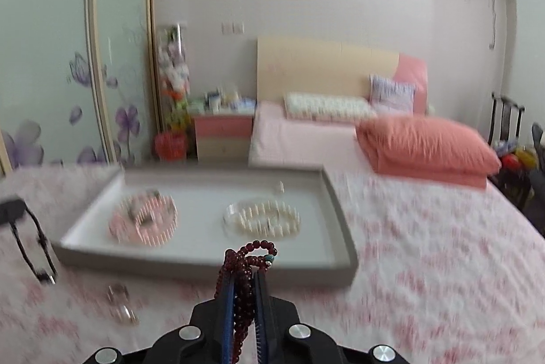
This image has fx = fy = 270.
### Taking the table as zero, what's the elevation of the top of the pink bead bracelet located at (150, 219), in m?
about 0.022 metres

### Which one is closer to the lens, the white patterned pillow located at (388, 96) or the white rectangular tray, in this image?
the white rectangular tray

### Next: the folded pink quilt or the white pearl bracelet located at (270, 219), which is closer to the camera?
the white pearl bracelet

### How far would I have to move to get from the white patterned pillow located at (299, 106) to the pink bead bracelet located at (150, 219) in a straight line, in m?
about 1.650 metres

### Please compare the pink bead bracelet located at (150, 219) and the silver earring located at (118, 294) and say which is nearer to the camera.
the silver earring

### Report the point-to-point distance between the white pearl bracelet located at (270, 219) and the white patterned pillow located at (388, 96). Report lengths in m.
about 2.039 metres

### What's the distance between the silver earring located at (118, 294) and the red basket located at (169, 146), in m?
about 1.851 metres

